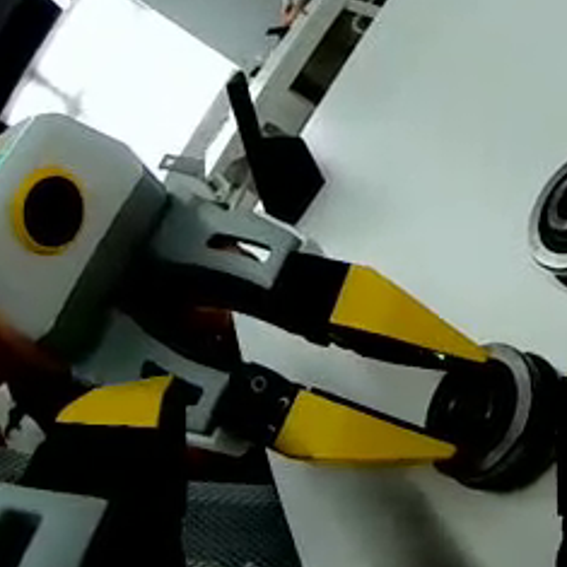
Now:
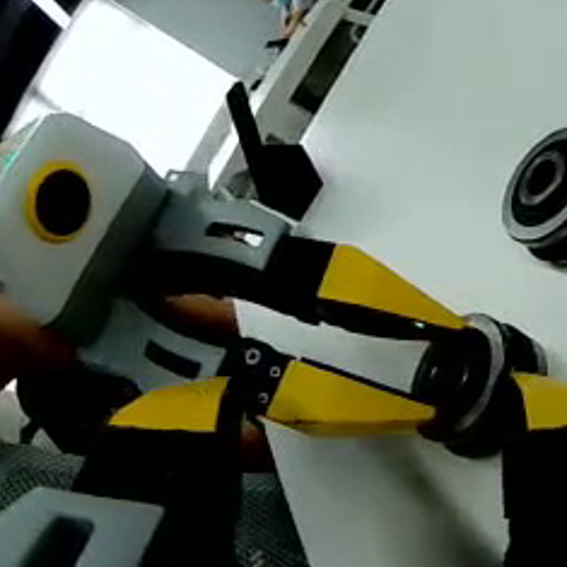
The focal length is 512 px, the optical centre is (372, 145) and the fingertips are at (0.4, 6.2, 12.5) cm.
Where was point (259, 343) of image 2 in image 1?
[265, 370]
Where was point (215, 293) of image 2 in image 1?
[215, 307]
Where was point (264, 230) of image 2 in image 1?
[271, 244]
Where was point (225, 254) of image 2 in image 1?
[229, 269]
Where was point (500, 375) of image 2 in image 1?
[530, 408]
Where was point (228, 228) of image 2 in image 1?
[231, 239]
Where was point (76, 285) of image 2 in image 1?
[68, 299]
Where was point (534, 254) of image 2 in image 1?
[563, 282]
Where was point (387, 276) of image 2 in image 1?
[405, 301]
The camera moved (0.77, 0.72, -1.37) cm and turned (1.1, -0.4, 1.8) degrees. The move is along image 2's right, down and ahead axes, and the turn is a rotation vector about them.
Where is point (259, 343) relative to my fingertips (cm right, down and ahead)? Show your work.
Match in image 1: (265, 370)
Lens distortion: too large to triangulate
Estimated depth ~ 14.9 cm
Right of the camera ~ -3.5 cm
Down from the camera ~ 6.2 cm
From the fingertips = (right, down, depth) - fingertips = (-3.5, 6.2, 14.9) - (0.4, 6.2, 12.5) = (-3.9, 0.0, 2.4) cm
Would the fingertips close on that exact spot? no
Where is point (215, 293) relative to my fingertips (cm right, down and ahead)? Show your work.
Match in image 1: (215, 307)
Lens distortion: too large to triangulate
Estimated depth ~ 18.3 cm
Right of the camera ~ -6.0 cm
Down from the camera ~ 5.6 cm
From the fingertips = (right, down, depth) - fingertips = (-6.0, 5.6, 18.3) - (0.4, 6.2, 12.5) = (-6.4, -0.6, 5.8) cm
Would the fingertips close on that exact spot? no
